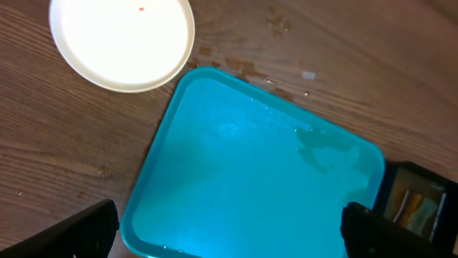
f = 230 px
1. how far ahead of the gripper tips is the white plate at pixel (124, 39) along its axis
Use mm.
289 mm
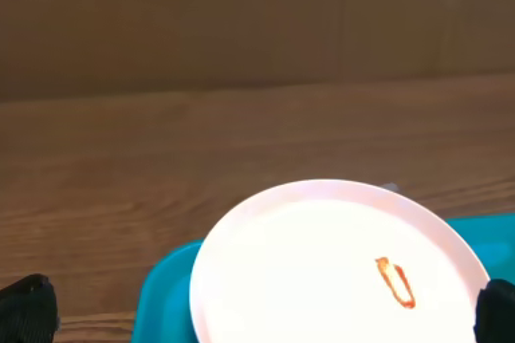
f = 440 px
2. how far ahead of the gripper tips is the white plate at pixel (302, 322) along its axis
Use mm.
126 mm
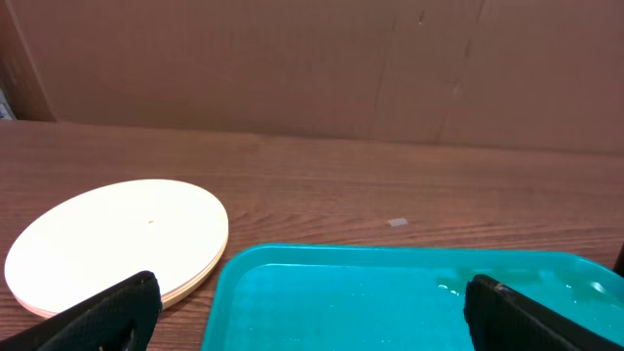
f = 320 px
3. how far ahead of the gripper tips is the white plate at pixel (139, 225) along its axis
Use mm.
211 mm
